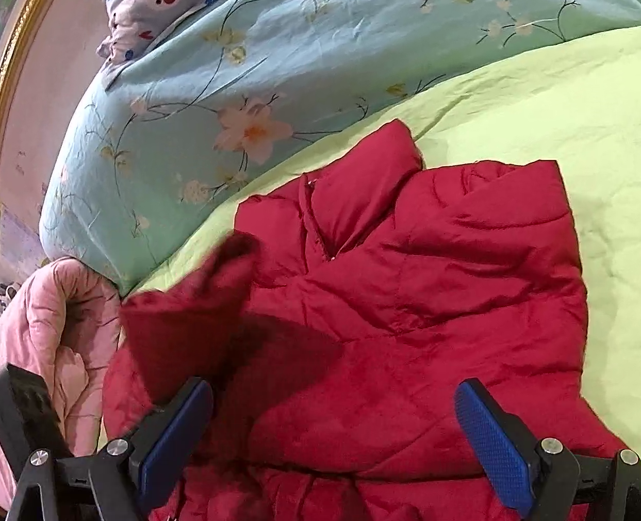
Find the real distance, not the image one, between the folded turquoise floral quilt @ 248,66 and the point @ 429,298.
13.7 inches

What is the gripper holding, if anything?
Nothing visible between its jaws

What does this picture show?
A red padded garment lies on a light green bed cover beside floral bedding, with the two jaws of a gripper reaching in from the bottom.

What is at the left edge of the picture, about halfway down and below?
A bunched-up pink padded fabric item

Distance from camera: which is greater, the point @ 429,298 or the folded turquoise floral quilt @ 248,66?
The folded turquoise floral quilt

